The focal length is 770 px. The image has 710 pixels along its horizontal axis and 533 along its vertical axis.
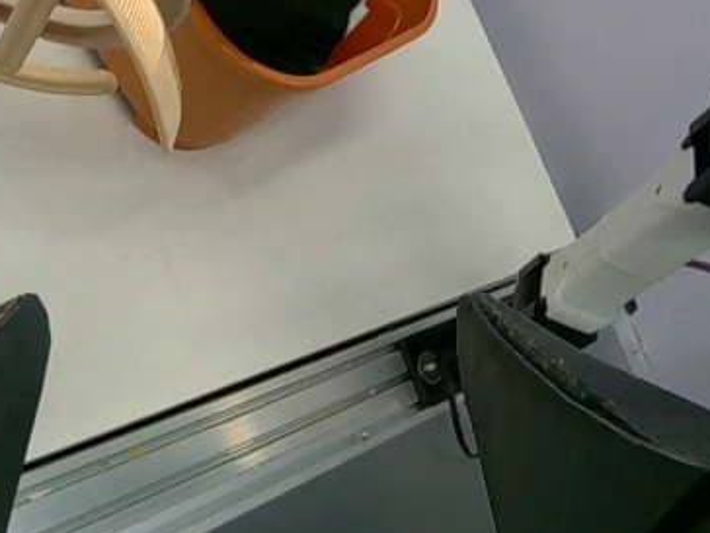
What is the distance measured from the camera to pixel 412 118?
878 mm

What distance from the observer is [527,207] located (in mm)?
961

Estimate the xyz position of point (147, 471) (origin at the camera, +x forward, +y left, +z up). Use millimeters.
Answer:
(561, 153, -151)

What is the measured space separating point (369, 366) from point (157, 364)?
217mm

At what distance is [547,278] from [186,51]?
367 millimetres

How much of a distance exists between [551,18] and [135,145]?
2.008 ft

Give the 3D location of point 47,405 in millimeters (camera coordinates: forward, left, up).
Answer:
(528, 217, -98)

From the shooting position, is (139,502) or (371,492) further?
(371,492)

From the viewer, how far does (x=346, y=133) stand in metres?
0.800

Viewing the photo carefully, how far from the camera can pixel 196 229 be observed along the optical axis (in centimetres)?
64.8

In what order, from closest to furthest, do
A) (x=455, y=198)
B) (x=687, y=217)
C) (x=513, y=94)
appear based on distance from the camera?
(x=687, y=217)
(x=455, y=198)
(x=513, y=94)

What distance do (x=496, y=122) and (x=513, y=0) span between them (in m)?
0.183

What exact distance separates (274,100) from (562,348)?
48.6 cm

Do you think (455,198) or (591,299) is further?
(455,198)

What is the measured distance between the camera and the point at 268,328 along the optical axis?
0.666 m

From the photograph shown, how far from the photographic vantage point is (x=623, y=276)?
613mm

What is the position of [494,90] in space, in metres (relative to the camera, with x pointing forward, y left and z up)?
(0.998, -0.178, 0.227)

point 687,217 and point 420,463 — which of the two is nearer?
point 687,217

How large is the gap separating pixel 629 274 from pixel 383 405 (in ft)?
0.818

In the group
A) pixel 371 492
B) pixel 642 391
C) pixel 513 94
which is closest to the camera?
pixel 642 391

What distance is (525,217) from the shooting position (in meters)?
0.955

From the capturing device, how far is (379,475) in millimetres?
697

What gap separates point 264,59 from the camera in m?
0.583
